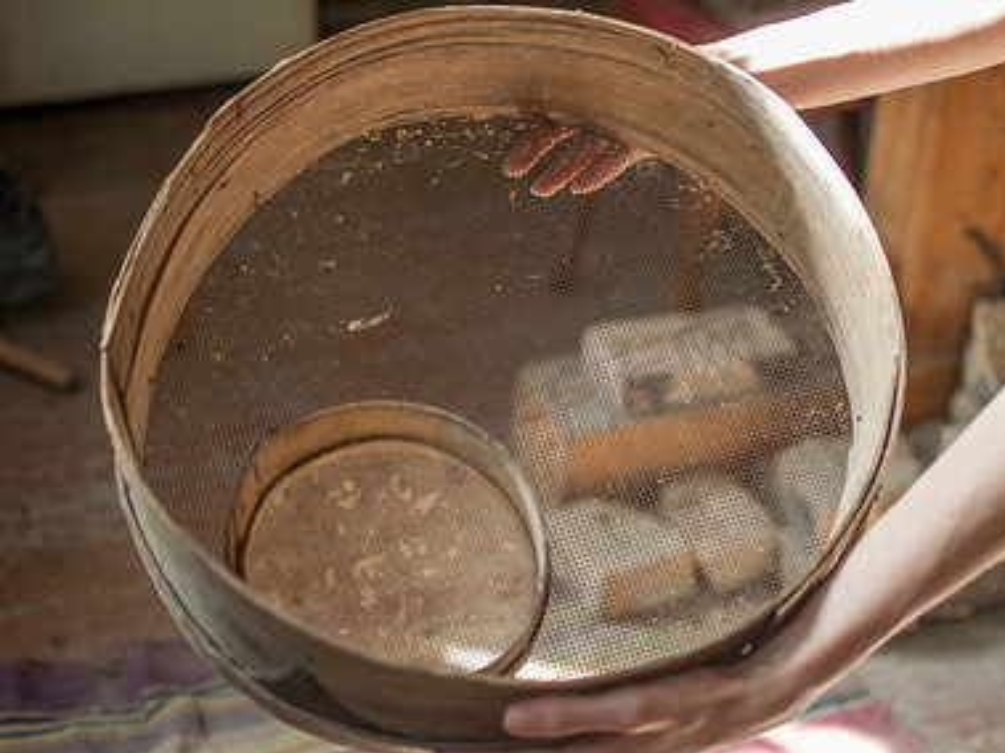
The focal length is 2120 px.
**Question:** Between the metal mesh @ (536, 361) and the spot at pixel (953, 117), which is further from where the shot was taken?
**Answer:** the spot at pixel (953, 117)

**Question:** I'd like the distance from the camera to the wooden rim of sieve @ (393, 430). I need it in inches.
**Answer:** 44.2 inches

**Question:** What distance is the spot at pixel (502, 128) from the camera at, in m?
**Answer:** 1.124 meters

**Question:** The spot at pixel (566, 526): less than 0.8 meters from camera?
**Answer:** no

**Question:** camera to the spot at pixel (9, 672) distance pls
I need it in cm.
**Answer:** 157.9 centimeters

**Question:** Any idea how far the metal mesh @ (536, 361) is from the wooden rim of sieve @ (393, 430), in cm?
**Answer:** 9.9 centimeters

